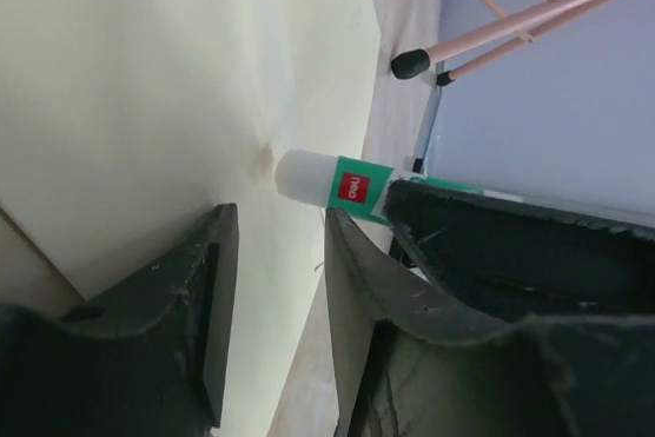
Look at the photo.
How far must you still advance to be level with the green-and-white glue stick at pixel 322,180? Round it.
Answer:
About 2 centimetres along the axis.
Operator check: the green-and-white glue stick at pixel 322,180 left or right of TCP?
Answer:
For the green-and-white glue stick at pixel 322,180, it's right.
